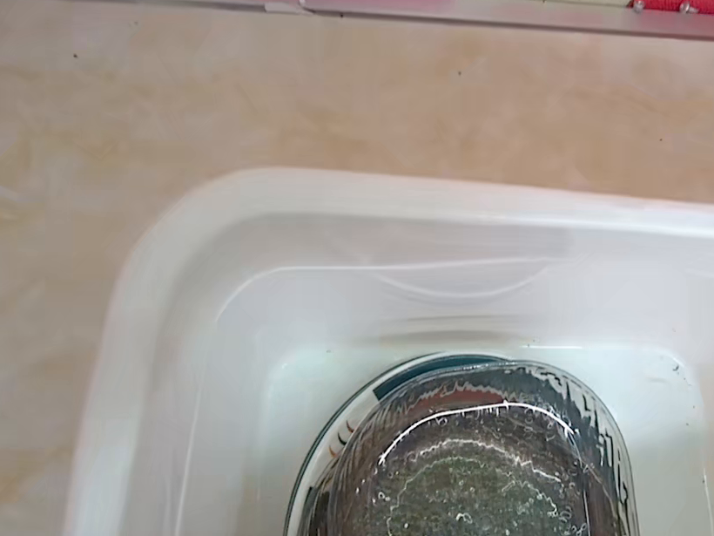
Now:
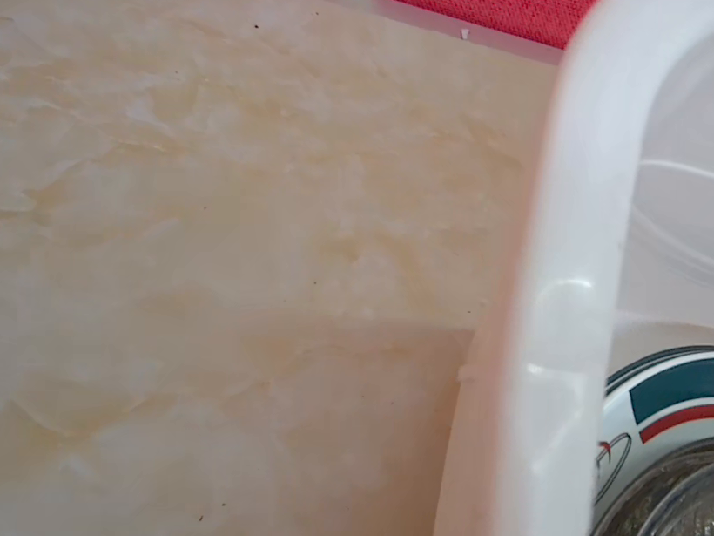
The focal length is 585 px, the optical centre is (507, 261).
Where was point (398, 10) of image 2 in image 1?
out of view
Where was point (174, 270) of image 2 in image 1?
[53, 332]
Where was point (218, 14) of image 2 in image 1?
[32, 51]
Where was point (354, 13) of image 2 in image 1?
[176, 11]
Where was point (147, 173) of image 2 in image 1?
[5, 244]
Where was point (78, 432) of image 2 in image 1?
[7, 488]
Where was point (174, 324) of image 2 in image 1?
[65, 380]
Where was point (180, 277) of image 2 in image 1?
[60, 337]
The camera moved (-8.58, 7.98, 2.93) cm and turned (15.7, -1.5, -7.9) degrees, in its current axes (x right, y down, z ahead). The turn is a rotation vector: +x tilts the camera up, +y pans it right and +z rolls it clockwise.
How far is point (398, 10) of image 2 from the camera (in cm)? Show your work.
Match in image 1: out of view, so can't triangulate
Estimated depth ~ 40.7 cm
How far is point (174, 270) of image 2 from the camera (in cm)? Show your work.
Match in image 1: (53, 332)
Lens distortion: small
With the camera's turn undone = (53, 332) rotated by (-15.7, 1.5, 7.9) degrees = (35, 434)
Disparity in y = 434 - 270 = 164 px
Pixels from centre = 434 - 261 = 173 px
Depth = (focal length * move down - pixels from centre * move ahead) / disparity = (585 * 7.98 - 173 * 2.93) / 164 = (4668.3 - 506.89) / 164 = 4161.41 / 164 = 25.4 cm
